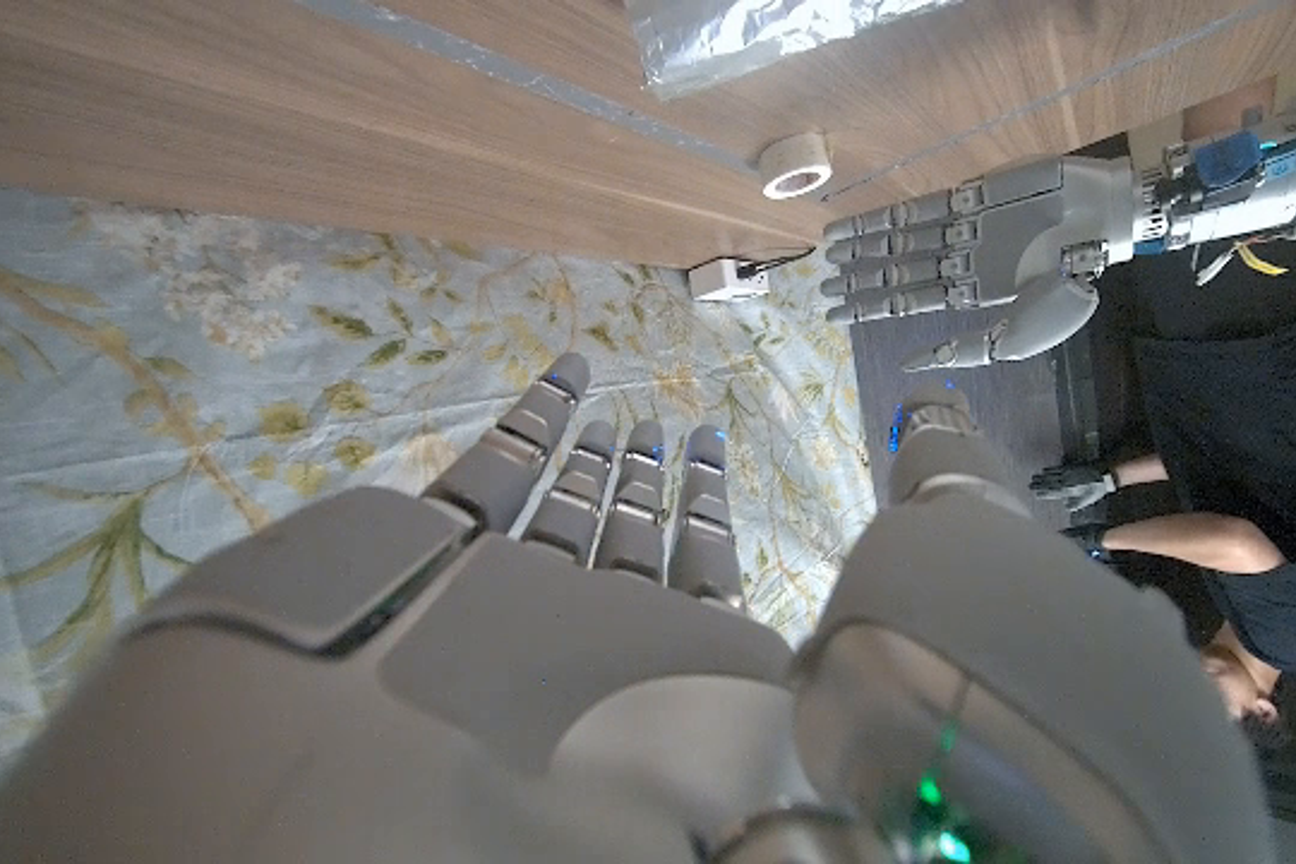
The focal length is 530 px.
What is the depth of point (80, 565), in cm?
34.4
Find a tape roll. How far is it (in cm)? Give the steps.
Position in the image: (800, 166)
Edge pixels: (759, 175), (829, 157)
Size in pixels = √((829 − 759)² + (175 − 157)²) = 72 px
True size ≈ 6.4 cm
Depth = focal length × true size / size in pixels = 530 × 6.4 / 72 = 47.1 cm
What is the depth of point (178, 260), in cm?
39.9
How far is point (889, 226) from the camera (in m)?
0.42
